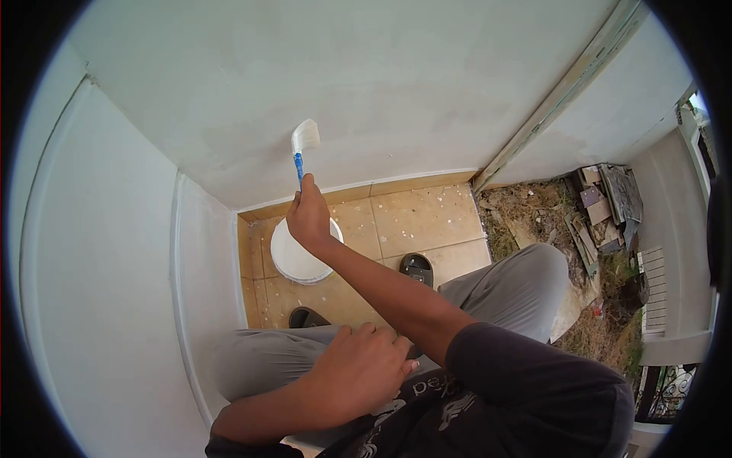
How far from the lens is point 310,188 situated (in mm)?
391

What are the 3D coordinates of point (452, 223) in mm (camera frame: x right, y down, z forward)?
(303, -36, 803)

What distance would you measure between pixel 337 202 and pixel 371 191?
123mm

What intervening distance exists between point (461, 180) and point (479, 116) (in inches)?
14.79

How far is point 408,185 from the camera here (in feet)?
2.602

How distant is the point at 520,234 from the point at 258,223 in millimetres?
1120

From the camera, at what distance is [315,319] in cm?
65.6

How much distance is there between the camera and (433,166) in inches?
28.03

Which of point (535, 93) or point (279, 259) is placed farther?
point (279, 259)

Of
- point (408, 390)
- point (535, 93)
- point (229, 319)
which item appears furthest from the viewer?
point (229, 319)

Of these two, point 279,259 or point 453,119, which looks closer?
point 453,119

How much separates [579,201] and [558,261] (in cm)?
117.7

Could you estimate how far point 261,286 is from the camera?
0.713 m

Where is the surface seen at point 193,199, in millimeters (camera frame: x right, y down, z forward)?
(-422, -84, 452)

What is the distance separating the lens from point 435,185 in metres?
0.818

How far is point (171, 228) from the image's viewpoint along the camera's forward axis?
1.198 feet

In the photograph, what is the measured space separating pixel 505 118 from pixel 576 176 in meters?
1.235

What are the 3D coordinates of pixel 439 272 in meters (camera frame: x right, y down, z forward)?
(0.242, 0.129, 0.755)

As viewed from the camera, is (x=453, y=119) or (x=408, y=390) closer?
(x=408, y=390)

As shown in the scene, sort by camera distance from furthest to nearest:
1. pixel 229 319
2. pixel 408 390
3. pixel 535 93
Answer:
pixel 229 319
pixel 535 93
pixel 408 390

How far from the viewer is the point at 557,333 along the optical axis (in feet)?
2.469

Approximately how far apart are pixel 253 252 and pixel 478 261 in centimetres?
78.6

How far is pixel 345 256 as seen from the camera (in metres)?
0.380
